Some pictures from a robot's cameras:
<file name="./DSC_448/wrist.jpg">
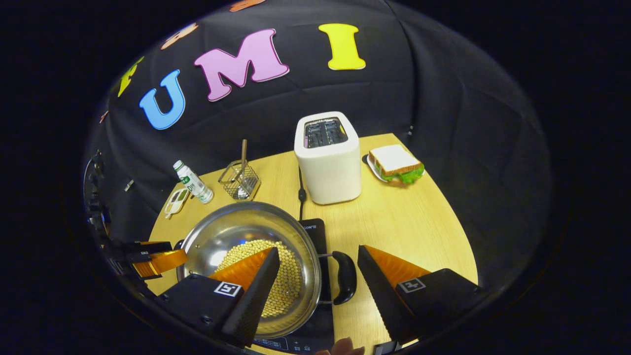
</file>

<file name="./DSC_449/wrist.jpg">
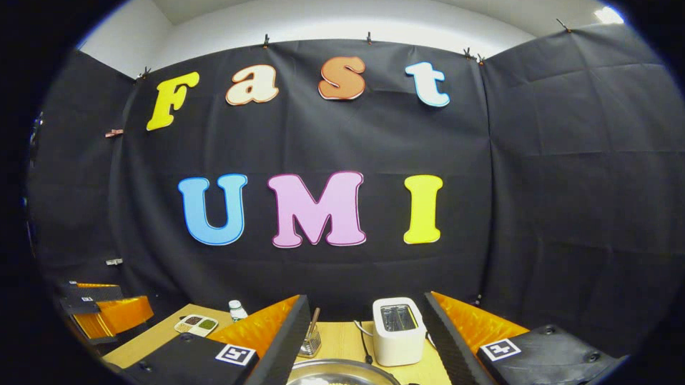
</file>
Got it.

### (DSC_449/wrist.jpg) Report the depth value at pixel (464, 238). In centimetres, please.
about 90.9 centimetres

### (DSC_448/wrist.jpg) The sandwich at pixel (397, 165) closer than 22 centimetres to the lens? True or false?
false

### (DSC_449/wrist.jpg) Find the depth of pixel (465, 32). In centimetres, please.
about 114.1 centimetres

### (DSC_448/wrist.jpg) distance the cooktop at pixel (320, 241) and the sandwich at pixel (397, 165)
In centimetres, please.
about 25.1 centimetres

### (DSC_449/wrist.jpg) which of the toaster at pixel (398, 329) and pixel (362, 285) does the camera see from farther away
pixel (362, 285)

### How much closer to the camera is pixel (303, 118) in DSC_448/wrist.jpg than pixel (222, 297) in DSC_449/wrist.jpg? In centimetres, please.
43.0 centimetres

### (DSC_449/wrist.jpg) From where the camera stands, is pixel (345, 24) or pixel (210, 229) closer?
pixel (210, 229)

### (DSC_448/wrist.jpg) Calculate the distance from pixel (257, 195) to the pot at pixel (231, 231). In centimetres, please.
about 20.6 centimetres

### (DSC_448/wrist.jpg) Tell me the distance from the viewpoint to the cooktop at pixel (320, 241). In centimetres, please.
about 25.5 centimetres

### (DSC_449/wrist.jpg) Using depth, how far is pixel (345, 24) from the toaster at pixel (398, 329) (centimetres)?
about 168.8 centimetres

